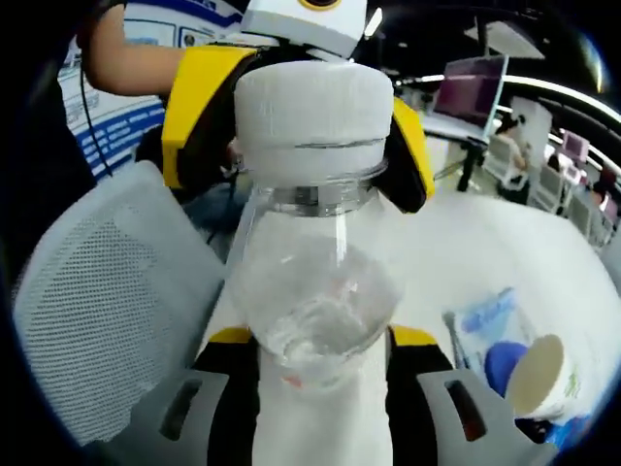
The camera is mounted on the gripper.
Find the depth of pixel x=472, y=300. Give it in inches. Leave out the unit. Answer: 7.2
Which is nearer to the camera, would you say: pixel x=317, y=393 or pixel x=181, y=251? Answer: pixel x=317, y=393
Is pixel x=494, y=283 nearer to the camera than pixel x=209, y=328, or the other way round? Answer: pixel x=209, y=328
Does pixel x=183, y=297 sit beyond the 3 in mark from the camera? Return a boolean. Answer: true
For the log: distance between pixel x=209, y=328 and pixel x=317, y=393? Give it in inches. Leave out the unit. Answer: 4.5
